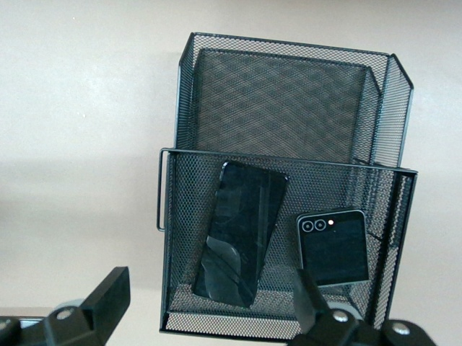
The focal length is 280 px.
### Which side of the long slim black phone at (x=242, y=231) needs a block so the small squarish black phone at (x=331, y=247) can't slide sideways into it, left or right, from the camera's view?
right

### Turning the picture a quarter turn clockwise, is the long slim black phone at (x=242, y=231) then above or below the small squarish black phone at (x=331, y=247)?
above

